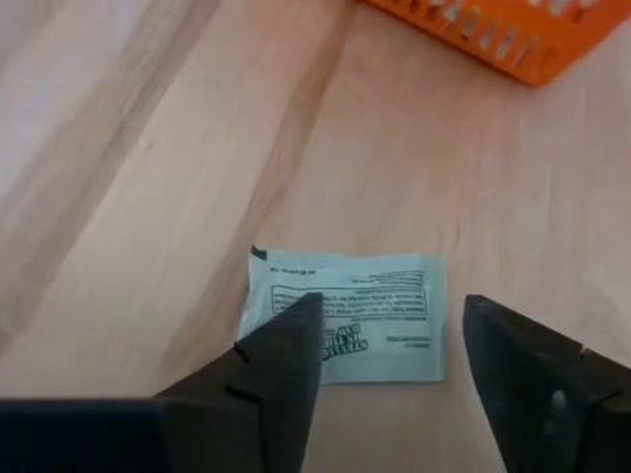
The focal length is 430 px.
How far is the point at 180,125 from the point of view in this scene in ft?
0.394

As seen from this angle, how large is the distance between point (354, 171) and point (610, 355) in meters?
0.086

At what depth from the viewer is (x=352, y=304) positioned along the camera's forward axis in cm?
10.6

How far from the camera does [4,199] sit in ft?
0.354

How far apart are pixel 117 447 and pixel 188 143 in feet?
0.307

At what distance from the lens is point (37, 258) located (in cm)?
10.3

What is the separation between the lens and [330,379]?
0.099 m

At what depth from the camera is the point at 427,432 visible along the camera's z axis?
96 mm

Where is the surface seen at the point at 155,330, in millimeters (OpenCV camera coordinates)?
(-36, 21, 100)

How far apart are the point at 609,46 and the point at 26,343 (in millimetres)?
207

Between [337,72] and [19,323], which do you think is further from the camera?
[337,72]

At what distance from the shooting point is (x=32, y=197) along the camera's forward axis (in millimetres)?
109

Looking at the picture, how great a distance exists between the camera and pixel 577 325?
110 millimetres

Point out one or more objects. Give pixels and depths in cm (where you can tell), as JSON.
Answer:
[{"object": "orange mesh plastic basket", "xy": [506, 30]}, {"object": "flat white green-printed paper sachet", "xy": [346, 313], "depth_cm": 10.5}]

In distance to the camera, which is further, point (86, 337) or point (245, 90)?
point (245, 90)

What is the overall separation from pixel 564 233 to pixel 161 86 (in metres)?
0.125

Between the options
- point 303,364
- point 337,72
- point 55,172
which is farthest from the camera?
point 337,72

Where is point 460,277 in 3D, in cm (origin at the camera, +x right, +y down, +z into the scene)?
(3.9, 1.1, 11.2)
